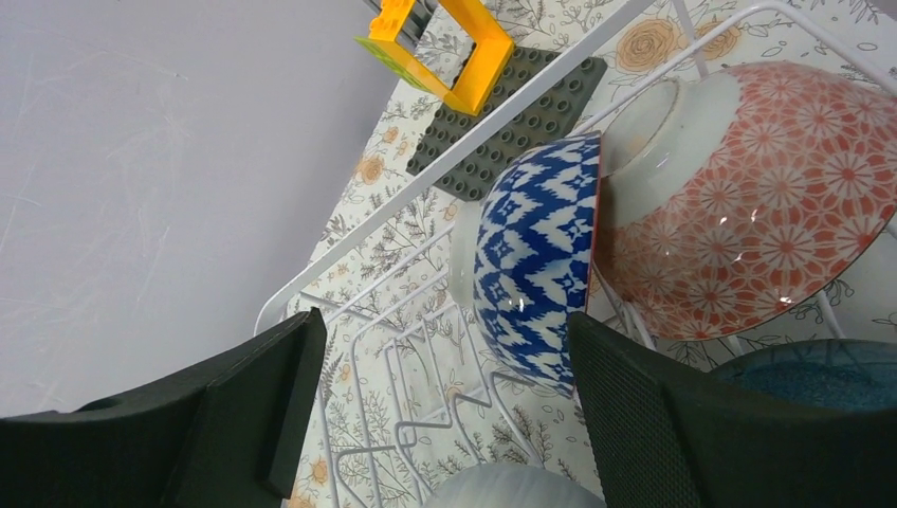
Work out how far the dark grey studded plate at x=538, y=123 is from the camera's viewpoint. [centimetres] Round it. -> Roughly 32 centimetres
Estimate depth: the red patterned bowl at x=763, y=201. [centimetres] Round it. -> Roughly 13 centimetres
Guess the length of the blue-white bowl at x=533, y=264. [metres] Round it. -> Roughly 0.09 metres
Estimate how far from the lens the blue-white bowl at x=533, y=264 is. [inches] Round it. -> Roughly 6 inches
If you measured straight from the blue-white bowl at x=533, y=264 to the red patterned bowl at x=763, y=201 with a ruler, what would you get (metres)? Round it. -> Roughly 0.07 metres
